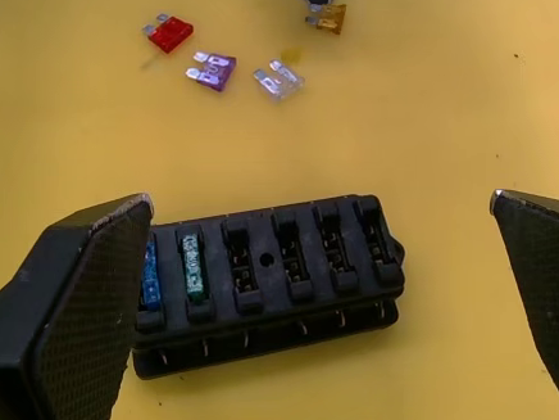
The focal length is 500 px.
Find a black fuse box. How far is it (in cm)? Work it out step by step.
Pixel: (267, 280)
Endpoints: (253, 211), (275, 349)
Size in pixels = √((275 − 253)² + (349 − 211)²) = 140 px
True size ≈ 4.7 cm
Distance = focal length × true size ÷ size in pixels = 500 × 4.7 ÷ 140 = 16.8 cm
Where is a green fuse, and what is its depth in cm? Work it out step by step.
Pixel: (195, 289)
Endpoints: (188, 236), (197, 301)
Size in pixels = √((197 − 188)² + (301 − 236)²) = 66 px
True size ≈ 2.1 cm
Distance = focal length × true size ÷ size in pixels = 500 × 2.1 ÷ 66 = 15.9 cm
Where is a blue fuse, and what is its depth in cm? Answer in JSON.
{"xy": [153, 289], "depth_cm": 15.1}
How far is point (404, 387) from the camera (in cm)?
17.7
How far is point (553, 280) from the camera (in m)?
0.084
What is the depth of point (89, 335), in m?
0.071
